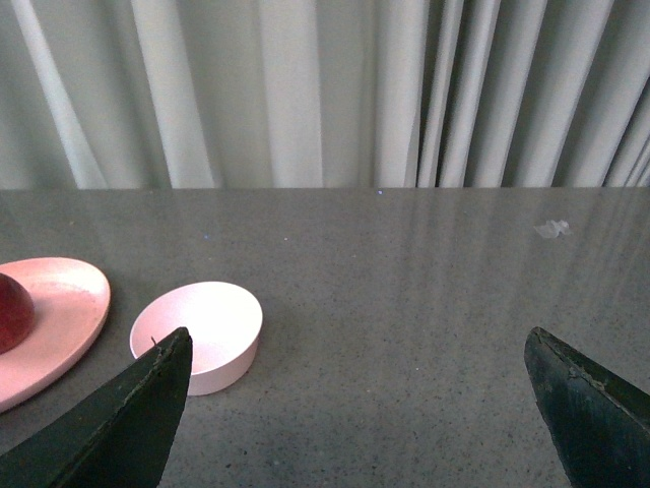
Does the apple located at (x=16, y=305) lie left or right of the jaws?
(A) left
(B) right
A
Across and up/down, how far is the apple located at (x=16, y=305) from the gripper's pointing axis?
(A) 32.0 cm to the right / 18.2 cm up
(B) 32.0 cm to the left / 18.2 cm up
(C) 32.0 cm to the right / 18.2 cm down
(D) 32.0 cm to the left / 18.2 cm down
D
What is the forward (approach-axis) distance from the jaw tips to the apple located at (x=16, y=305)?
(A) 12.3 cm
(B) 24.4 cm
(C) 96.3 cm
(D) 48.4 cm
B
